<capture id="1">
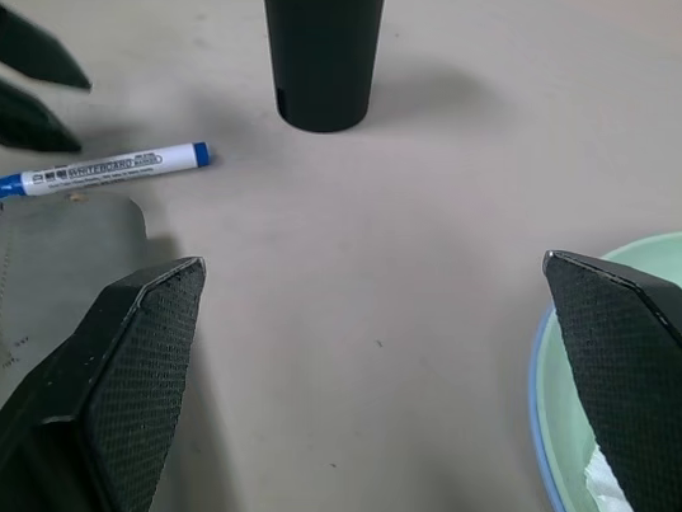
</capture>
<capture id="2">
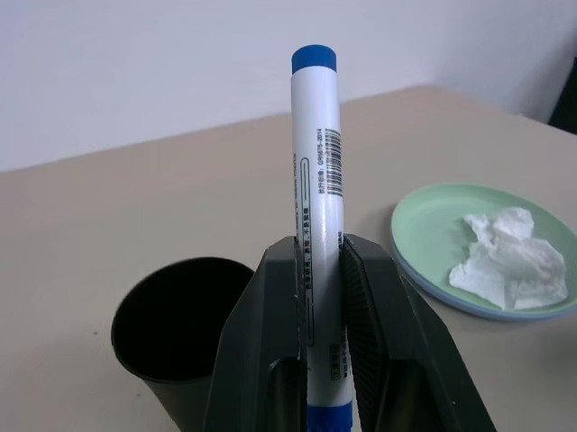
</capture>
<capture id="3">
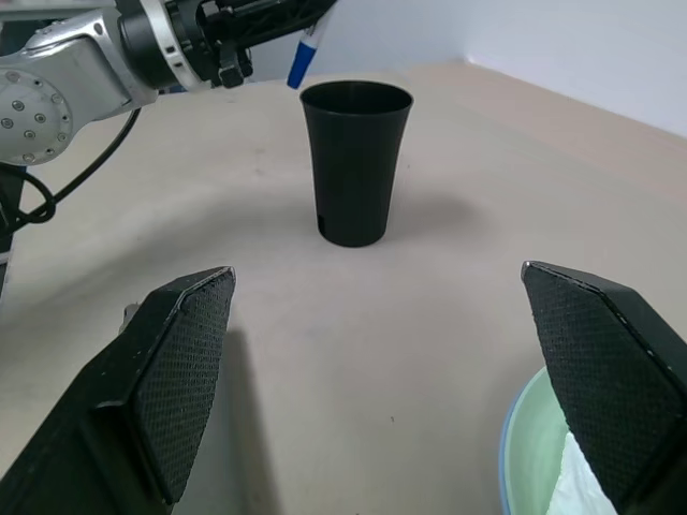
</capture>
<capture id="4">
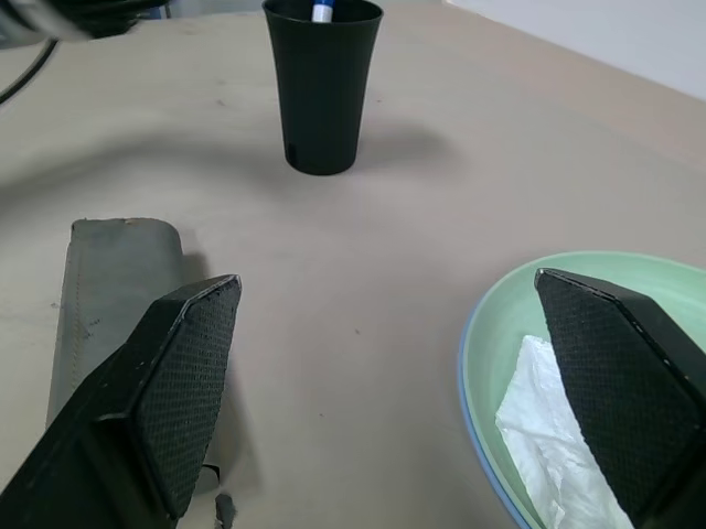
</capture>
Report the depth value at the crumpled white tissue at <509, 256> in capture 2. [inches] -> Roughly 13.9 inches.
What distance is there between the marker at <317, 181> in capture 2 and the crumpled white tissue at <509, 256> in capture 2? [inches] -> Close to 13.4 inches.
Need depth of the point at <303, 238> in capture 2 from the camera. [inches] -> Somewhere near 3.8 inches.
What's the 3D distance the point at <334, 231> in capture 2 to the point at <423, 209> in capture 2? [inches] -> ~14.5 inches
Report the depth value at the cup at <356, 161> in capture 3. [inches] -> 11.0 inches.
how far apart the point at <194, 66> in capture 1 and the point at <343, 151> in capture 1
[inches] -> The distance is about 5.7 inches.
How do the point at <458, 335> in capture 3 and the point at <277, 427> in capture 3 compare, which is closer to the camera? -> The point at <277, 427> in capture 3 is closest.
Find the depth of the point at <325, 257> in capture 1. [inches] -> Looks like 9.0 inches.
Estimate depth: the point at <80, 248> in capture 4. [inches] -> 8.7 inches from the camera.
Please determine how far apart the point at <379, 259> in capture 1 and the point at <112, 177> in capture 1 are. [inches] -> It comes to 5.7 inches.
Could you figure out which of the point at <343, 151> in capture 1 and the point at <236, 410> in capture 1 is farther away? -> The point at <343, 151> in capture 1 is the more distant one.
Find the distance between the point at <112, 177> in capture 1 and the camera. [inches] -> About 10.0 inches from the camera.
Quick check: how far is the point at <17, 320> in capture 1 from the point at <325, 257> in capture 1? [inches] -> I'd say 4.9 inches.
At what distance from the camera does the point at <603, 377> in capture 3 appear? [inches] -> Estimated at 2.8 inches.
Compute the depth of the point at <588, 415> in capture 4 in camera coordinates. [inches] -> Approximately 3.1 inches.
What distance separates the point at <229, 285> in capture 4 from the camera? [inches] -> The depth is 3.8 inches.
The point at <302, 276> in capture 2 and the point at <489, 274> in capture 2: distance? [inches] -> Around 12.7 inches, point to point.
